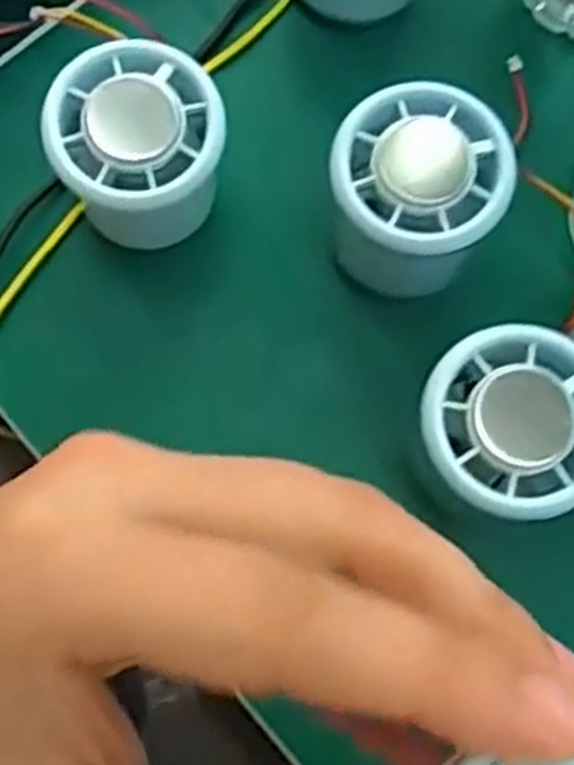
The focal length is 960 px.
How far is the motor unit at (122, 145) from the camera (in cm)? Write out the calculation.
Edge pixels: (133, 38), (133, 250)
Physical span ≈ 7.2 cm
Span in pixels = 250 - 38 = 212 px
Distance = focal length · physical span / span in pixels = 960 · 7.2 / 212 = 32.6 cm
